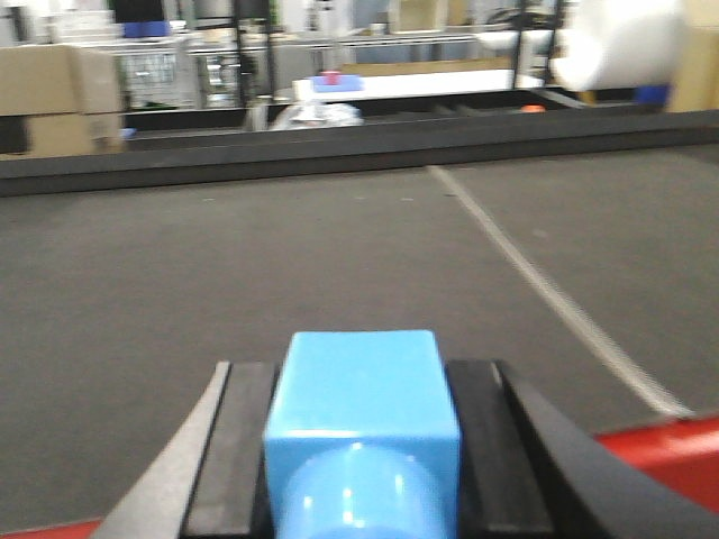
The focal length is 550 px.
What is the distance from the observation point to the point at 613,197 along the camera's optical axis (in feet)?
3.413

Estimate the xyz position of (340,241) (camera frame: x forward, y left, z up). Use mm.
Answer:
(915, 26, 17)

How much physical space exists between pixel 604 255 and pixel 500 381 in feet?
2.648

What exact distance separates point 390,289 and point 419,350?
66.6 centimetres

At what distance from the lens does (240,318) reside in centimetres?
71.7

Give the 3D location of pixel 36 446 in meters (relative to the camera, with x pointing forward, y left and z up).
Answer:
(0.524, 0.297, -0.181)

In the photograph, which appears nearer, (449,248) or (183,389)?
(183,389)

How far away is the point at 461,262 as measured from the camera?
0.838m

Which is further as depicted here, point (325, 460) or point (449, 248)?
point (449, 248)

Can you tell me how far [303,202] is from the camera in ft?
3.559

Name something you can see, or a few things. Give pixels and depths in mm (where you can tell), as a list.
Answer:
- light blue block (365, 387): 93 mm
- belt (226, 258): 874 mm
- table (427, 82)

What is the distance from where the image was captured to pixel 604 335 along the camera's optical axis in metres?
0.653

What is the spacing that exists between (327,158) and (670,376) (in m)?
0.843

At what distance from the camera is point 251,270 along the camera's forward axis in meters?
0.836

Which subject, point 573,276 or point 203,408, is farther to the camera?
point 573,276

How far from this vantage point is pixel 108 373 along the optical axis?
0.621 metres

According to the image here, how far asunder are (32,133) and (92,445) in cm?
90.9

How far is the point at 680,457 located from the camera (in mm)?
459
